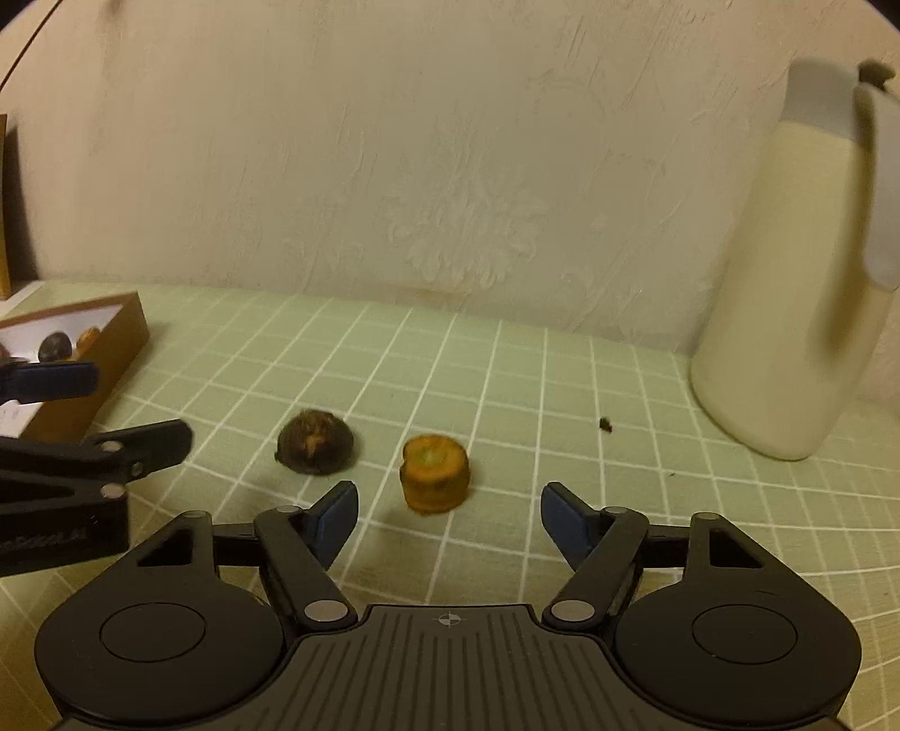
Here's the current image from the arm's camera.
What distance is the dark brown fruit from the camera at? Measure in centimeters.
The dark brown fruit is at a depth of 20.2 cm.

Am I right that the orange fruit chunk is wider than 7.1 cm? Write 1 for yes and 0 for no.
0

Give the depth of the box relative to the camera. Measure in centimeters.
Looking through the camera, the box is about 23.5 cm away.

